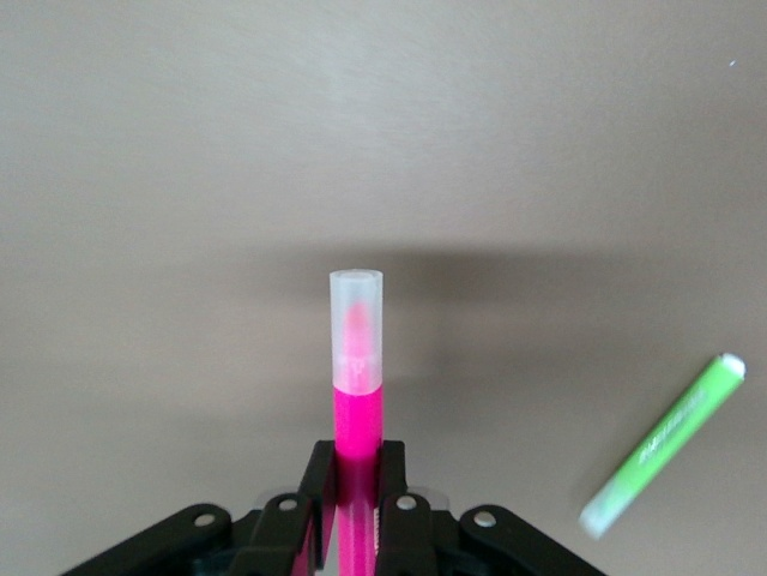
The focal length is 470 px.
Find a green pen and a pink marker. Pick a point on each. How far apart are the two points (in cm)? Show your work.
Green pen: at (723, 375), depth ≈ 25.5 cm
Pink marker: at (355, 288), depth ≈ 13.9 cm
Gap across the image ≈ 20.1 cm
Depth gap = 25.5 - 13.9 = 11.6 cm
Straight-line distance = √(gap across the image² + depth gap²) = √(20.1² + 11.6²) = 23.2 cm
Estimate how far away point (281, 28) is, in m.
0.23
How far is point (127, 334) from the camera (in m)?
0.27
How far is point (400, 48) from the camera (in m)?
0.23
